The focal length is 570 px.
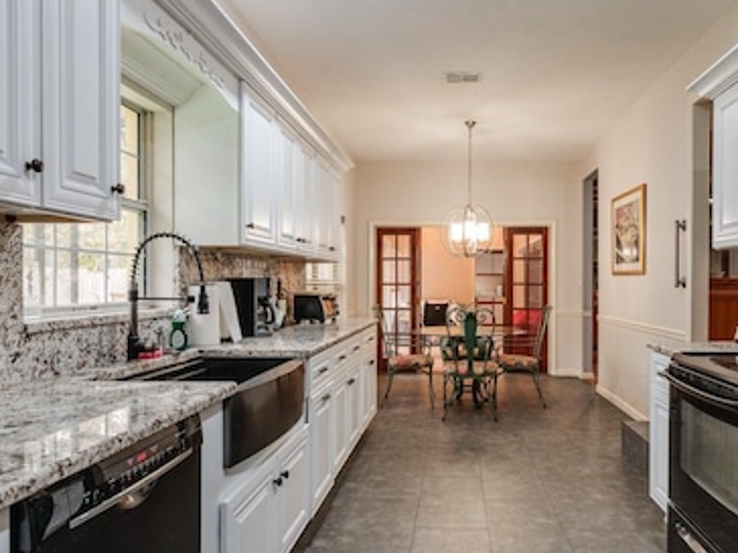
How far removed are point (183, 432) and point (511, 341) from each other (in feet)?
22.4

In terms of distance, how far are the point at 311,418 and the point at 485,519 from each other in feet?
3.41

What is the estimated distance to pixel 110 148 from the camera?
1.77 meters

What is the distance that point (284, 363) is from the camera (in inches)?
94.6

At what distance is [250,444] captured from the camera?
182 cm

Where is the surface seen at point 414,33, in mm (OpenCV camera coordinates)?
(316, -1551, 3682)

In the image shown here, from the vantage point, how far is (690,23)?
3322 mm

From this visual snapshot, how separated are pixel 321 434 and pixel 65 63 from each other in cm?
188

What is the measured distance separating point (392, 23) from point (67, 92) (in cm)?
244

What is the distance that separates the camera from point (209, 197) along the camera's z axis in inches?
116

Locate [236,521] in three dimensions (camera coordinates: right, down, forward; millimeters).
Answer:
(-383, 734, 1728)

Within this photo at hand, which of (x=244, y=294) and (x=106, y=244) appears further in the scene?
(x=244, y=294)

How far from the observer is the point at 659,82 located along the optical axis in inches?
165

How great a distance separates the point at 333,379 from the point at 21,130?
6.38ft

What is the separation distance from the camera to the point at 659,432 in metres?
2.48

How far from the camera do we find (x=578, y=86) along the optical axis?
4.46m

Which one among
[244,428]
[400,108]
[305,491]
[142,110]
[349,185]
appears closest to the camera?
[244,428]

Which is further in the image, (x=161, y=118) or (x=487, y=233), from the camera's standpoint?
(x=487, y=233)

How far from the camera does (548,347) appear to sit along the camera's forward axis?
709cm

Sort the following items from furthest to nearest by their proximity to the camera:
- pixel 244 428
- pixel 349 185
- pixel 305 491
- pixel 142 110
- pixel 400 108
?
pixel 349 185 > pixel 400 108 > pixel 142 110 > pixel 305 491 > pixel 244 428

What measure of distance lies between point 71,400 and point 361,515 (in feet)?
5.83

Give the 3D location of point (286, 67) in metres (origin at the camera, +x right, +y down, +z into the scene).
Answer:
(-0.57, -1.54, 4.38)

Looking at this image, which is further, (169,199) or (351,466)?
(351,466)
